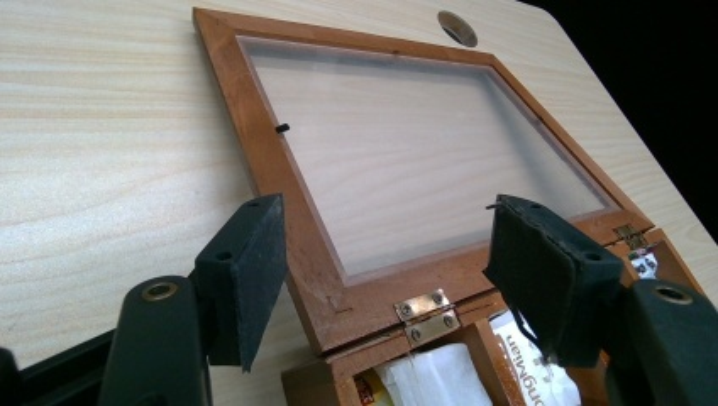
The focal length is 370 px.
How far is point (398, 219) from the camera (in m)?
0.215
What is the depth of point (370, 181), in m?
0.219
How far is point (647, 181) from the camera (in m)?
0.405
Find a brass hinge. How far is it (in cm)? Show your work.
Location: (425, 312)
Edge pixels: (420, 297), (436, 338)
Span in pixels = √((436 − 420)² + (338 − 297)²) = 44 px
Physical span ≈ 1.5 cm
Depth = focal length × physical span ÷ span in pixels = 370 × 1.5 ÷ 44 = 12.6 cm
